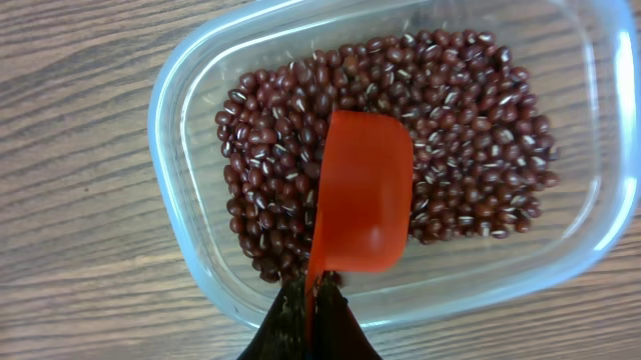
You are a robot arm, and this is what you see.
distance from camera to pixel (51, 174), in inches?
about 7 inches
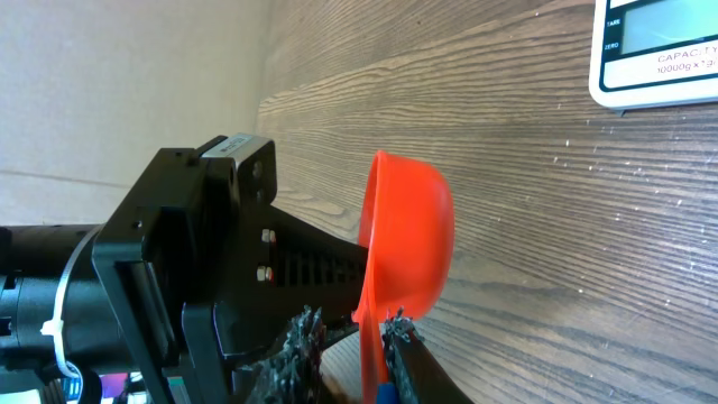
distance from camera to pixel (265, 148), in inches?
about 7 inches
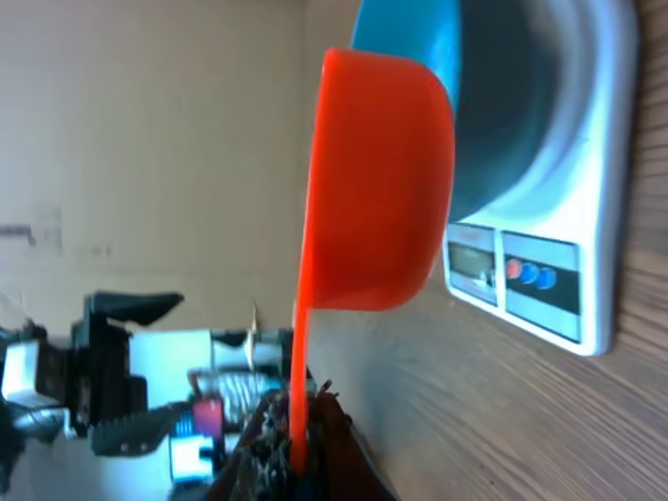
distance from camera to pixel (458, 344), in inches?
about 16 inches
